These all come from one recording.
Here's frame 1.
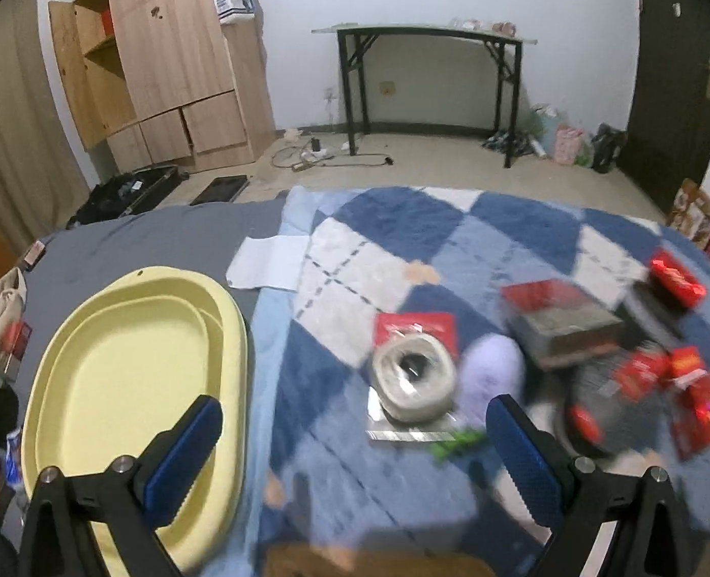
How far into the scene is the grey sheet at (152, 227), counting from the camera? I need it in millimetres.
375

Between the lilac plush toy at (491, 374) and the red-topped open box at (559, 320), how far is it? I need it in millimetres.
56

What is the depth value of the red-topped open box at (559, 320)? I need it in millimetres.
155

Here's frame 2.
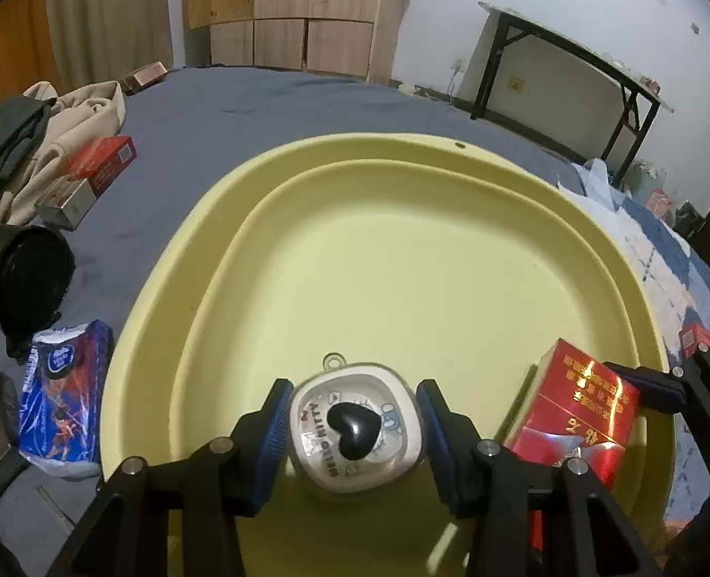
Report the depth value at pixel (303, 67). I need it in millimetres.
1451

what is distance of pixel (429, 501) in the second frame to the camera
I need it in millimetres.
102

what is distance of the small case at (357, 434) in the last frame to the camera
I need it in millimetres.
86

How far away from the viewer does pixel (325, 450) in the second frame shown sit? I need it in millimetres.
87

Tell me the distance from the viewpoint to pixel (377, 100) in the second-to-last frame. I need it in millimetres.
1714

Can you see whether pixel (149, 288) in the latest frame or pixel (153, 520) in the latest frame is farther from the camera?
pixel (149, 288) in the latest frame

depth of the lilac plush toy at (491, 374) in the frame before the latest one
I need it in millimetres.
150

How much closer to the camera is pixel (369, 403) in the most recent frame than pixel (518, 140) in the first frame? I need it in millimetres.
1468

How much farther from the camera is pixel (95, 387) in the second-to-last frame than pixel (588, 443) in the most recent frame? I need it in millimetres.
131

